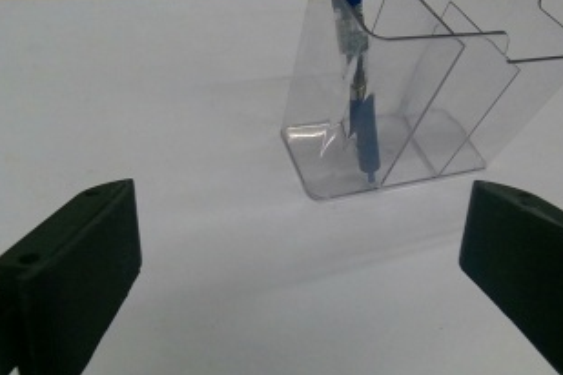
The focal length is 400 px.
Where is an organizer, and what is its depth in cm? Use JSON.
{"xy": [467, 55], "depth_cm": 15.6}
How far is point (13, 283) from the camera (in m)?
0.063
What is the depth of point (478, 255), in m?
0.094
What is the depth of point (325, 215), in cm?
21.5
